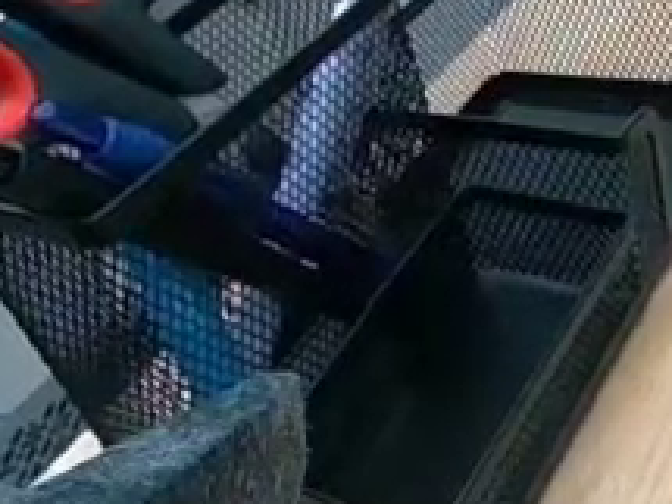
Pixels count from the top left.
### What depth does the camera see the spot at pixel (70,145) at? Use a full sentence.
From the viewpoint of this photo, the spot at pixel (70,145) is 205 mm away.

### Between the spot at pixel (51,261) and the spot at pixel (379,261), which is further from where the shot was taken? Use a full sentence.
Of the spot at pixel (379,261) and the spot at pixel (51,261), the more distant from the viewpoint is the spot at pixel (379,261).

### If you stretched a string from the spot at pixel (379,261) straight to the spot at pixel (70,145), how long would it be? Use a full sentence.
Going straight from the spot at pixel (379,261) to the spot at pixel (70,145) covers 91 mm.

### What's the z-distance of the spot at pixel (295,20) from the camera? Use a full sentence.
The spot at pixel (295,20) sits 266 mm from the camera.

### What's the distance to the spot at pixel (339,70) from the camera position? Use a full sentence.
The spot at pixel (339,70) is at a depth of 245 mm.

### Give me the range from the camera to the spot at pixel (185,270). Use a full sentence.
Looking through the camera, the spot at pixel (185,270) is about 227 mm away.

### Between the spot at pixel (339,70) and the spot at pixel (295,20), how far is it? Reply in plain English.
Straight-line distance, the spot at pixel (295,20) to the spot at pixel (339,70): 29 mm.

